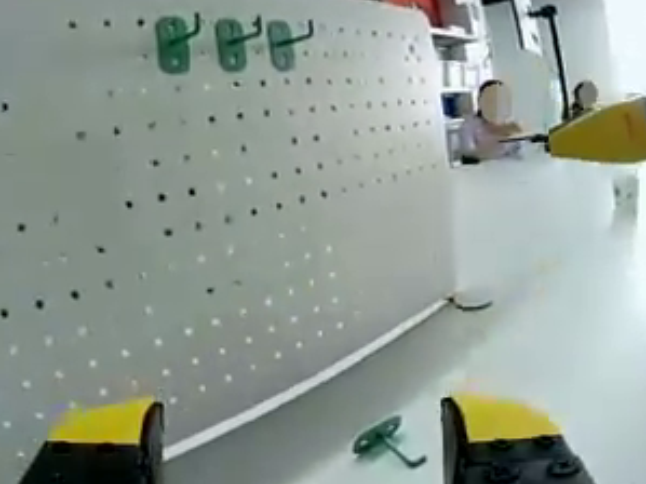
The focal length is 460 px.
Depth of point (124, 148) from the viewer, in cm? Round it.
About 28 cm.
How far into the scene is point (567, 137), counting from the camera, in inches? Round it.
About 7 in.
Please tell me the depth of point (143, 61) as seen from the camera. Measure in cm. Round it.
About 28 cm.
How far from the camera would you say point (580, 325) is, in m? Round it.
About 0.44 m.
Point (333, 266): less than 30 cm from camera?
No.
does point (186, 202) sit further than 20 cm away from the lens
Yes.
